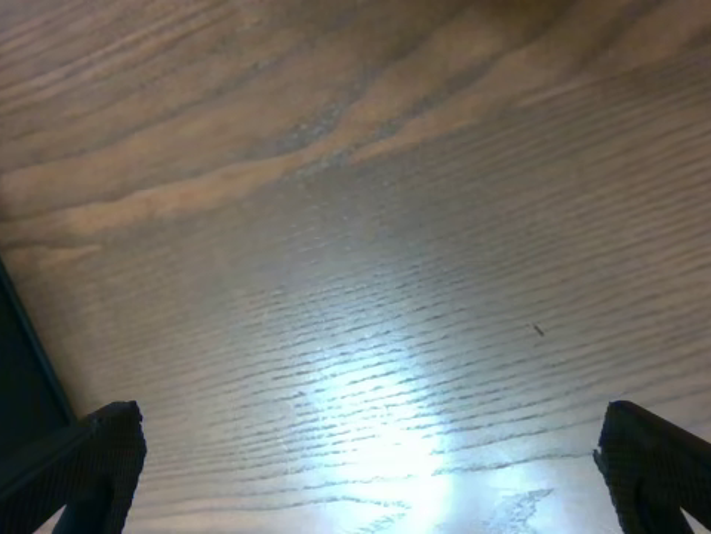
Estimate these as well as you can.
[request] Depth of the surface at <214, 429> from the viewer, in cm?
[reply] 26.5 cm.
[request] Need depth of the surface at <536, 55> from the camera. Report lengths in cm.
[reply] 19.2 cm.
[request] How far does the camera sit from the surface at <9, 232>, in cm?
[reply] 26.0 cm.
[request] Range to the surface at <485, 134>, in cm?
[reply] 20.3 cm.
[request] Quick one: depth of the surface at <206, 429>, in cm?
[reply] 26.6 cm.
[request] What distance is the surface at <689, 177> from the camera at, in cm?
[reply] 19.2 cm.
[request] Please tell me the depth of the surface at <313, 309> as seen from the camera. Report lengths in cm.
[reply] 23.7 cm.
